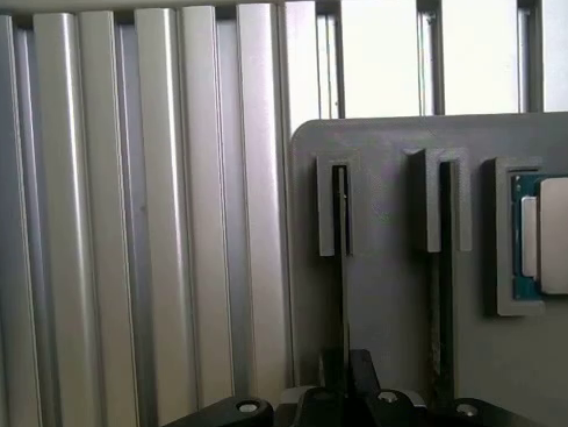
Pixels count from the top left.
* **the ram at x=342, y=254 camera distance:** 15 cm
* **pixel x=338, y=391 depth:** 11 cm
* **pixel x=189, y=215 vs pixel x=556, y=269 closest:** Pixel x=556, y=269
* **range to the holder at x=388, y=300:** 17 cm
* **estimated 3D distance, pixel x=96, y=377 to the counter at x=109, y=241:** 6 cm
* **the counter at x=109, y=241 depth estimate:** 19 cm
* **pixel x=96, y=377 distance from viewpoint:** 19 cm
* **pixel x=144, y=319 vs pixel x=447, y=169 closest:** Pixel x=447, y=169
